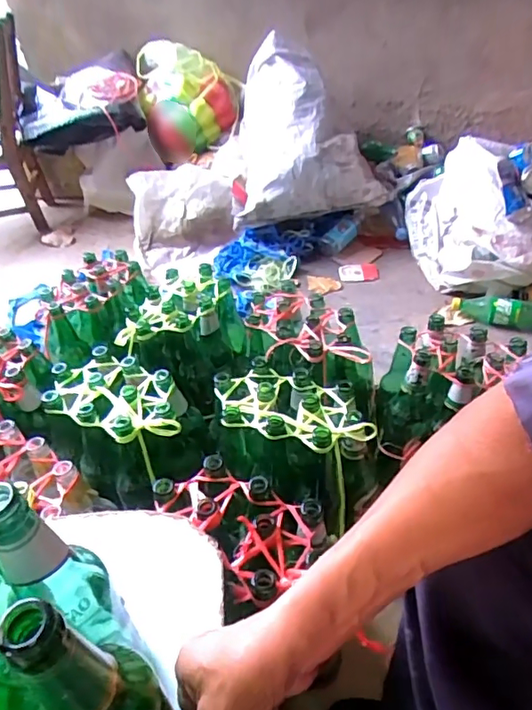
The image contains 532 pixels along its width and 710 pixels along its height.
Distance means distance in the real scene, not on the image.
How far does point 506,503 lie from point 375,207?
1.30 metres

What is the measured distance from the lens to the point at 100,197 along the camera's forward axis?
5.437 ft

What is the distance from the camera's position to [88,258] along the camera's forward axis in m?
1.07

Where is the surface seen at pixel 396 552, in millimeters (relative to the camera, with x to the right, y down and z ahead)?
(82, 124, 333)

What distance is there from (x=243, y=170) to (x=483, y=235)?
692 millimetres

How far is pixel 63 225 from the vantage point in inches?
67.84

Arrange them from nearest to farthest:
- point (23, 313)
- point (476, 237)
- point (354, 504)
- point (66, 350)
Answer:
point (354, 504) → point (66, 350) → point (476, 237) → point (23, 313)

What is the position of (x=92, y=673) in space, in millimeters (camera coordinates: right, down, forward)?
(-92, 170, 282)

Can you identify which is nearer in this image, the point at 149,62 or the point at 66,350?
the point at 66,350

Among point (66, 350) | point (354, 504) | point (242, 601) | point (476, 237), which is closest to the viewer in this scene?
point (242, 601)

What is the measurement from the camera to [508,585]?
0.38m

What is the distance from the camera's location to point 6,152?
1.55m

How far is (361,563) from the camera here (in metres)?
0.34

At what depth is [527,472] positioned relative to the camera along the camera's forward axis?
1.045 ft

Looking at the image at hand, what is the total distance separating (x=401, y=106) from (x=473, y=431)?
1.68m

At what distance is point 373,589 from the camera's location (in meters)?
0.34

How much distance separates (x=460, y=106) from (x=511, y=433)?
160.0 cm

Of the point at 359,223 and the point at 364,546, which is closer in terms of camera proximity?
the point at 364,546

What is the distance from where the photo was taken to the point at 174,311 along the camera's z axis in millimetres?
929

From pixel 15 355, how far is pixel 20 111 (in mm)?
1045

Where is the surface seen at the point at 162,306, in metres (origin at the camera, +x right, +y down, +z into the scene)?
(-0.183, -0.086, 0.934)

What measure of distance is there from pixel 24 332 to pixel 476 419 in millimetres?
1161
